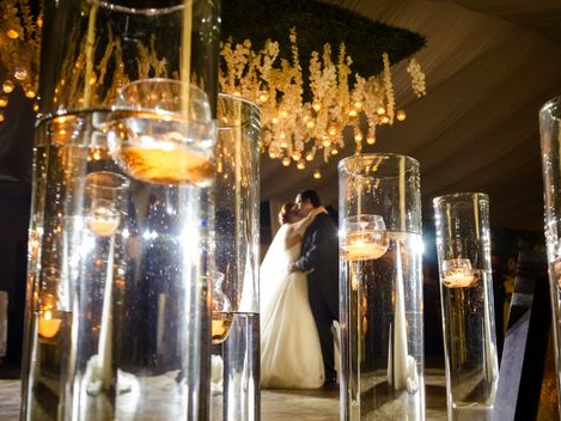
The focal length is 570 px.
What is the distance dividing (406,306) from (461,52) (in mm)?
4692

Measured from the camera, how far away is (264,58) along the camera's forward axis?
472 cm

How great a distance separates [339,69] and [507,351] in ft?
14.0

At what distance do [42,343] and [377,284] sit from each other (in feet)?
1.56

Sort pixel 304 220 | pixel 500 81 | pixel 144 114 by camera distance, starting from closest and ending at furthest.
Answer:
pixel 144 114
pixel 304 220
pixel 500 81

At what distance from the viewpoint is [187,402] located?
0.39m

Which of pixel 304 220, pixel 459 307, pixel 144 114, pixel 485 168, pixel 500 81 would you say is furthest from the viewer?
pixel 485 168

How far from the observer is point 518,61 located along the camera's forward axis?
540 centimetres

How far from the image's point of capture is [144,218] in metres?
0.40

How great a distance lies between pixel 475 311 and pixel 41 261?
100cm

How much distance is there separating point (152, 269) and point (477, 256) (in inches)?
37.8

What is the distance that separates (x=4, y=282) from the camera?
8.39m

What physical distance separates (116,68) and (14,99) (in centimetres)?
535

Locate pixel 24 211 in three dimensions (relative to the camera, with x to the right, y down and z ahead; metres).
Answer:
(-3.64, 0.02, 8.38)

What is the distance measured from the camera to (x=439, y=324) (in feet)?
28.0

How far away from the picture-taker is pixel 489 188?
779 centimetres

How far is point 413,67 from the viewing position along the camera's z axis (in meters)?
4.86

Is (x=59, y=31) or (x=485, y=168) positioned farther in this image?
(x=485, y=168)

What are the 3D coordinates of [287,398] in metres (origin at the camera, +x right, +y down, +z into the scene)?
(0.04, 1.08, 3.24)

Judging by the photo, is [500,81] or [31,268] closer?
[31,268]

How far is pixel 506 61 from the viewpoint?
5.33m

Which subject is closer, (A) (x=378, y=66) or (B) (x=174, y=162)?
(B) (x=174, y=162)

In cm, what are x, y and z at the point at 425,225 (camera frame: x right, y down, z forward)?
(261, 27, 1020)
